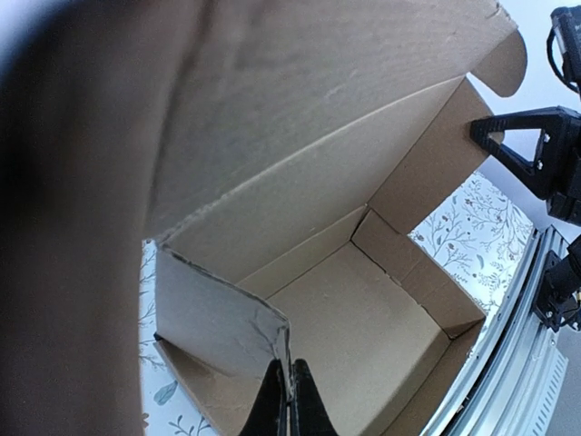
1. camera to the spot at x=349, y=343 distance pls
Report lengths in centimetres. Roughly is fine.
30 centimetres
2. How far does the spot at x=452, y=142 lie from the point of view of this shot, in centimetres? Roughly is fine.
22 centimetres
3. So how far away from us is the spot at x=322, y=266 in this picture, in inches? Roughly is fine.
13 inches
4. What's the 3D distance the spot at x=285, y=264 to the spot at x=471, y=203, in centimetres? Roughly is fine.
42 centimetres
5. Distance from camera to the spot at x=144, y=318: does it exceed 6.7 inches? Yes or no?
yes
